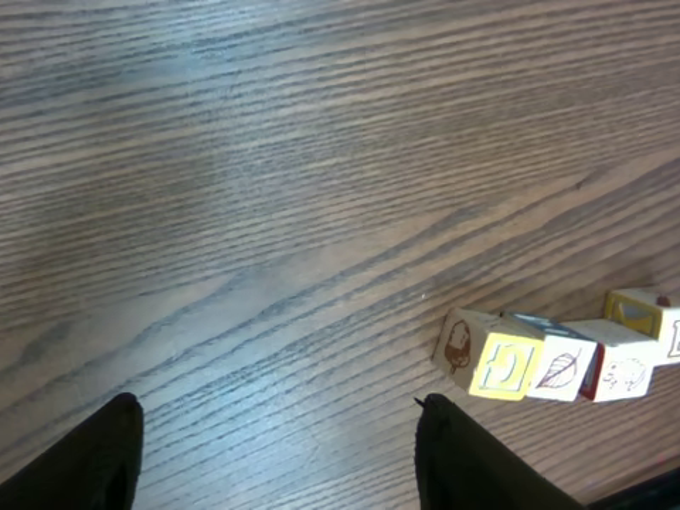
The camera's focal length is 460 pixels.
[INFO] distance from camera to the pale wooden block at <619, 373>: 214 millimetres
[INFO] the pale wooden block at <619, 373> lateral offset from jaws: Right: 163 millimetres
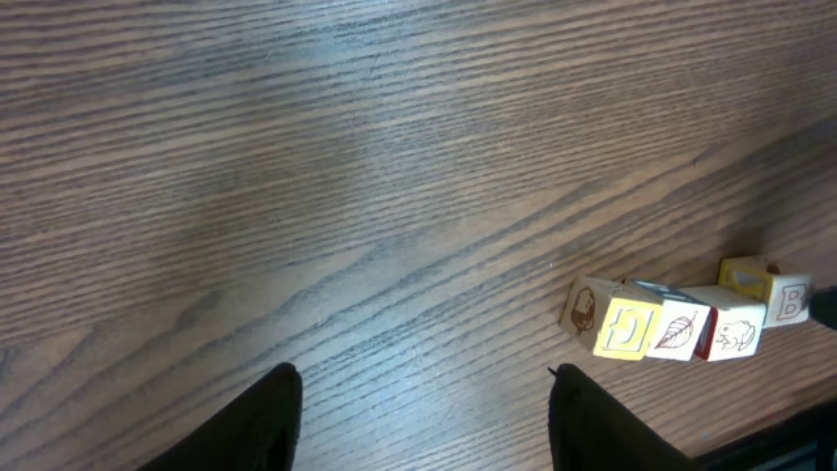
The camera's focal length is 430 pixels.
[INFO] distance from camera to the pale wooden block at <730, 334>: 215 millimetres
[INFO] the pale wooden block at <730, 334> lateral offset from jaws: Right: 159 millimetres
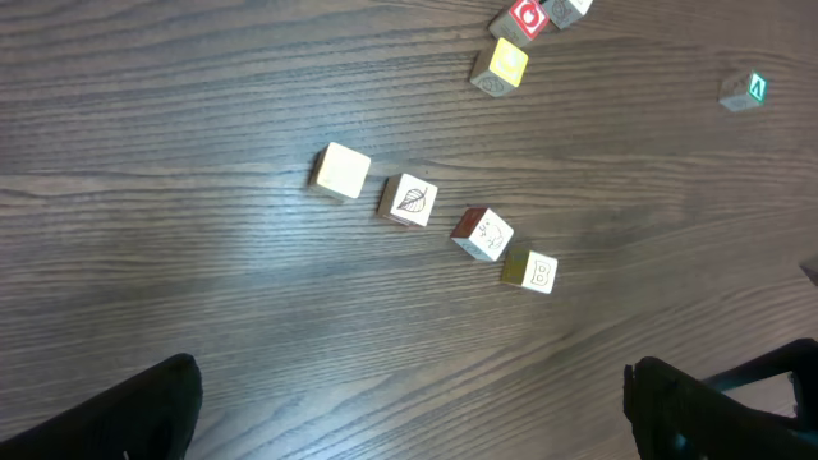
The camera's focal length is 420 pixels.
[INFO] distance from camera to the pale wooden block at <481, 234>: 315 millimetres
[INFO] the pale wooden block at <481, 234> lateral offset from jaws: Right: 53 millimetres
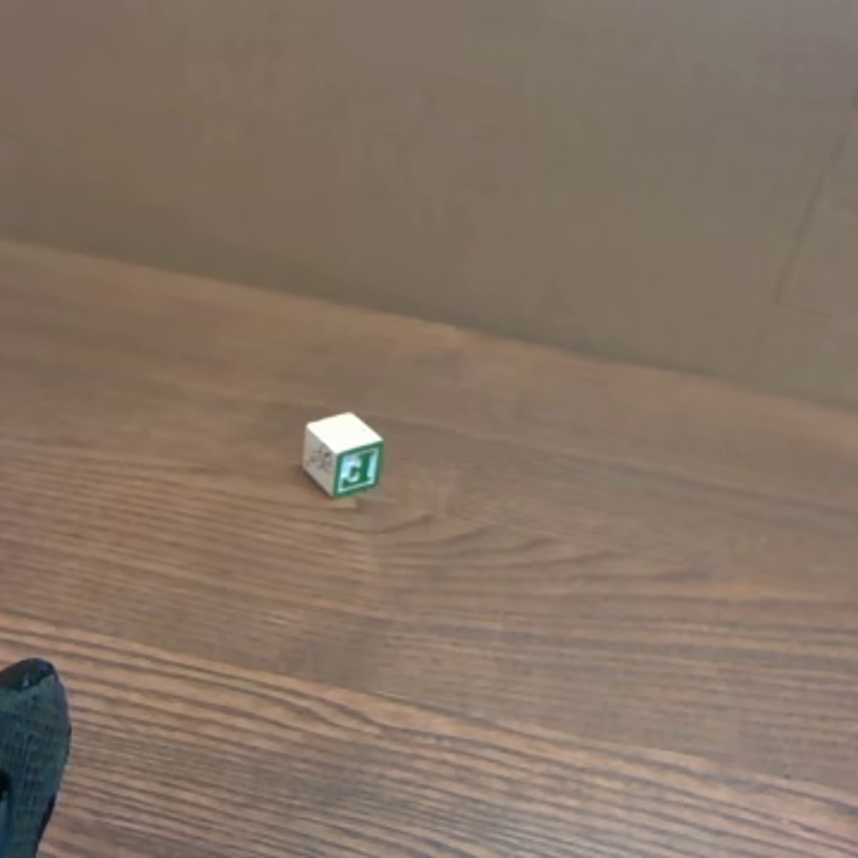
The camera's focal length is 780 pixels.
[INFO] distance from camera to the teal-framed block: 401 millimetres
[INFO] the teal-framed block lateral offset from jaws: Left: 50 millimetres
